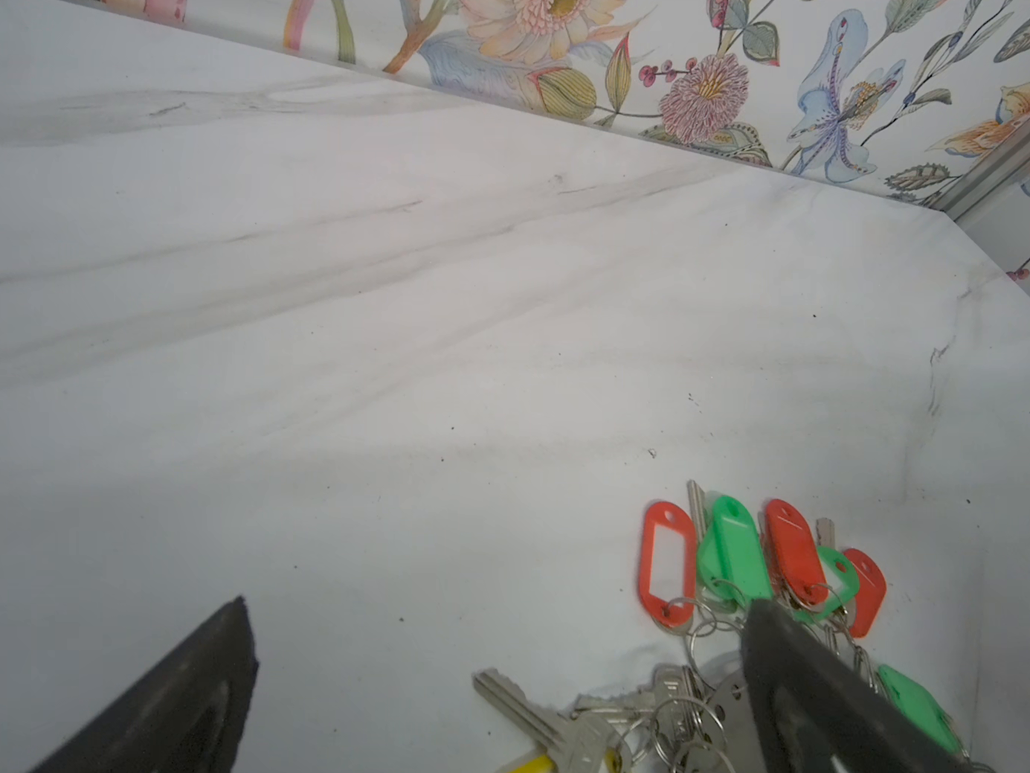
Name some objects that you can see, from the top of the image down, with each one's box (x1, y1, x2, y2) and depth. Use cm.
green key tag: [698, 496, 773, 602], 21.1 cm
red key tag: [765, 499, 831, 606], 23.0 cm
red key tag: [638, 501, 697, 628], 20.9 cm
green key tag: [795, 546, 861, 624], 22.8 cm
red key tag: [843, 548, 887, 638], 22.8 cm
silver metal key: [570, 665, 697, 725], 18.1 cm

